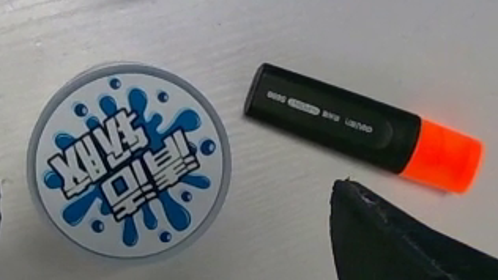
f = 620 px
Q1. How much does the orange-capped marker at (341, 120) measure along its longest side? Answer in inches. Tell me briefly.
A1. Around 4.2 inches long.

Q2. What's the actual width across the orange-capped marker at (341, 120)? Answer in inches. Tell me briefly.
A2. Something like 1.0 inches.

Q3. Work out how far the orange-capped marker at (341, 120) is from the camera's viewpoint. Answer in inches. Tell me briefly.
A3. Approximately 10.2 inches.

